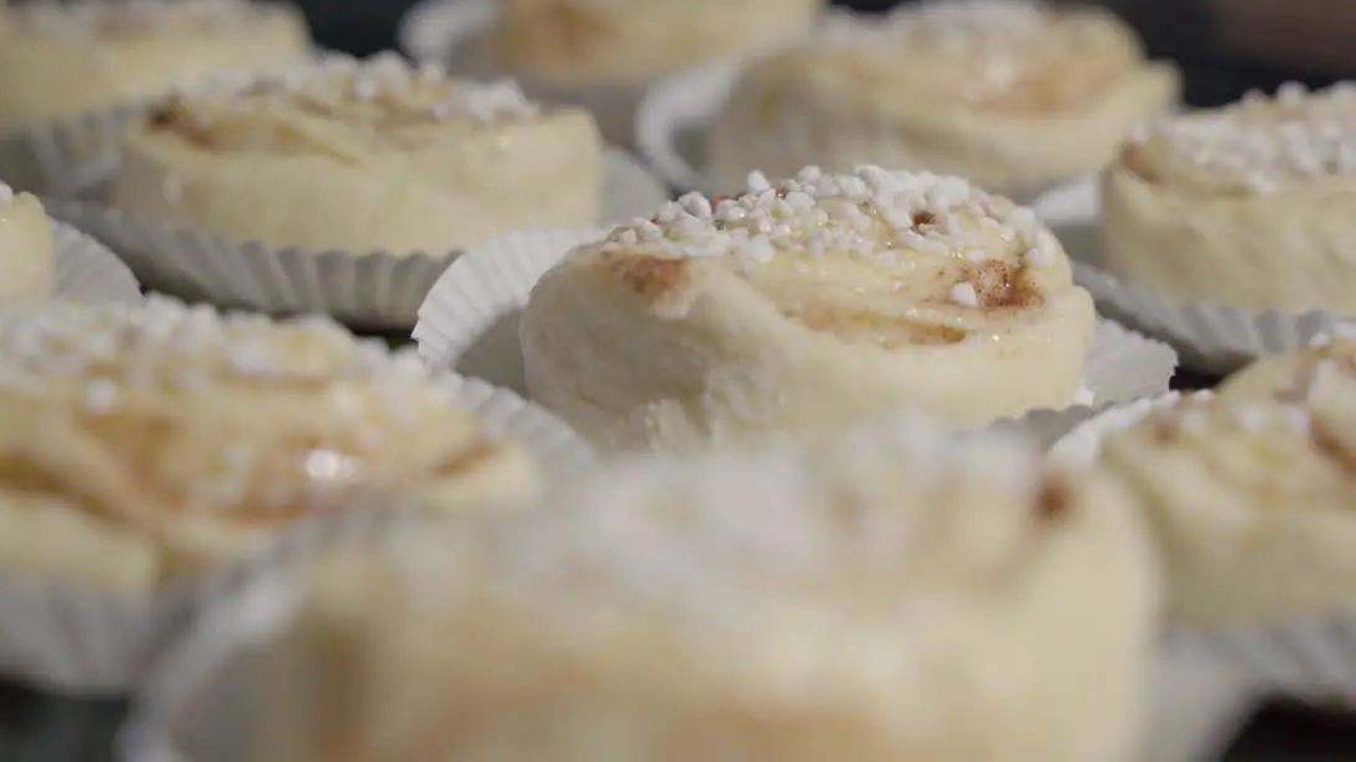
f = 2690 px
real length of the white paper cup at (529, 255)? (Unit: cm) Roughly is fine. Don't use digits.
Answer: Eleven centimetres.
When you look at this photo, can you tell me which of the two, the baked pastry swirl at (124, 439) or the white paper cup at (529, 255), is positioned farther away from the camera that took it?
Answer: The white paper cup.
